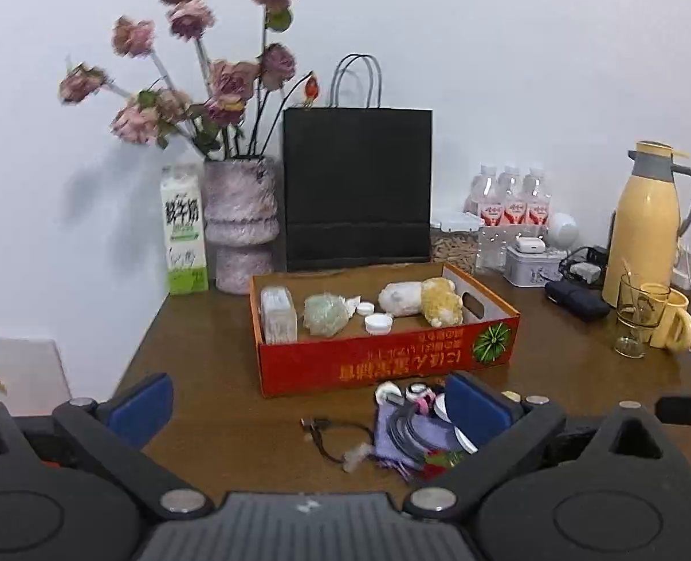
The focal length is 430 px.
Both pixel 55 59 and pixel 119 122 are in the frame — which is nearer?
pixel 119 122

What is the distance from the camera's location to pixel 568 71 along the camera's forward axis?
78.4 centimetres

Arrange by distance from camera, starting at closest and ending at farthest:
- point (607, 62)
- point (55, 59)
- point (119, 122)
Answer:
point (119, 122), point (55, 59), point (607, 62)

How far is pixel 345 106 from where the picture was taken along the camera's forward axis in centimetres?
76.2

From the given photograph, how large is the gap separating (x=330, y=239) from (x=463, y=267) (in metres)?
0.26

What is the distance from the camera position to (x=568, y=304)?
68.6 cm

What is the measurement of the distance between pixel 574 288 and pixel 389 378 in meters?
0.44

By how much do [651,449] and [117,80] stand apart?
0.90 metres

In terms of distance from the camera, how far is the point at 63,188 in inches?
28.97

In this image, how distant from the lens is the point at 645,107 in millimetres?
833

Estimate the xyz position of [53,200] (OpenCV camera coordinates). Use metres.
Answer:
(-0.613, -0.169, 0.739)

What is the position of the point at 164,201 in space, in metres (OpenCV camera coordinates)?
(-0.310, -0.135, 0.679)

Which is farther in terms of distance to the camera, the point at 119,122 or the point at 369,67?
the point at 369,67

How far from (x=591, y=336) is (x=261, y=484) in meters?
0.54

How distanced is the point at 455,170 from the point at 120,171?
678mm

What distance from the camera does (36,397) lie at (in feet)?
2.89

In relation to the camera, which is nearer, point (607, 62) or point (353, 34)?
point (353, 34)

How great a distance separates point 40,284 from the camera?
79.3cm

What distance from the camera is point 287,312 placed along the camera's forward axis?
0.54m

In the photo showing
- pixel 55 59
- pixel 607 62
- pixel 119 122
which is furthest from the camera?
pixel 607 62

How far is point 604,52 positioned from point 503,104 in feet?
1.12

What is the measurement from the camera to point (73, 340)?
84.9 centimetres

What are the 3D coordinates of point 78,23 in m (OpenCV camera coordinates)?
(-0.529, -0.521, 0.621)
